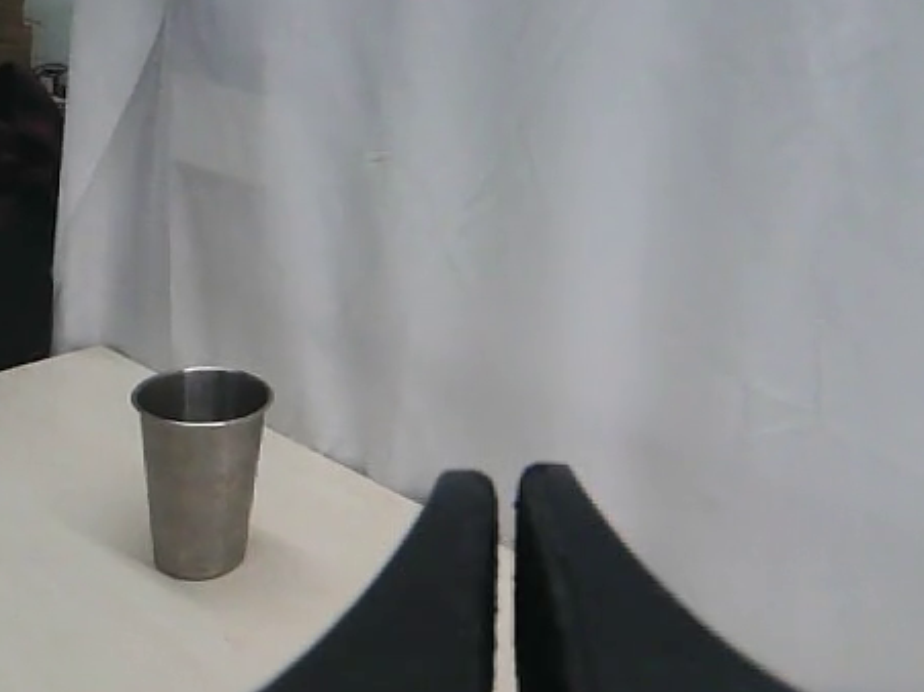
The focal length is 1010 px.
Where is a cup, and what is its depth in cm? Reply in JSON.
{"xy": [199, 412], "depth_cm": 70.0}
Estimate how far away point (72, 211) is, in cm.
95.0
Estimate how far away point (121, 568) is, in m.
0.685
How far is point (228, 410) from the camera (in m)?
0.701
